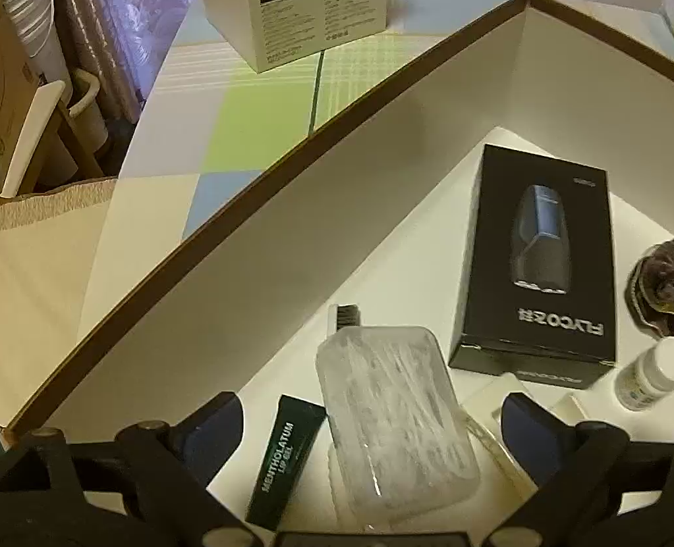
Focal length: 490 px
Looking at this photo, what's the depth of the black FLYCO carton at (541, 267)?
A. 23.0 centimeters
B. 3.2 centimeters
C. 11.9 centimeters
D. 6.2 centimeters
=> A.
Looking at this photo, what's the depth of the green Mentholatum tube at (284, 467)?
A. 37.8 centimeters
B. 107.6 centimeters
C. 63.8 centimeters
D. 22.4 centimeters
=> D.
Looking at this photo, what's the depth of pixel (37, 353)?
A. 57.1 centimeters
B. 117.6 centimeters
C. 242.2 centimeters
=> A.
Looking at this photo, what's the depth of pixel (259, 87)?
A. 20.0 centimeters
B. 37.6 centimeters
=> B.
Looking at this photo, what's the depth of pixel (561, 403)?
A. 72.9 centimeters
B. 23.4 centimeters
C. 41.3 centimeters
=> B.
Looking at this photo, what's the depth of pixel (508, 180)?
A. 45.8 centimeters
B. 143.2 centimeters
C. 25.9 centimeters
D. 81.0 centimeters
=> C.
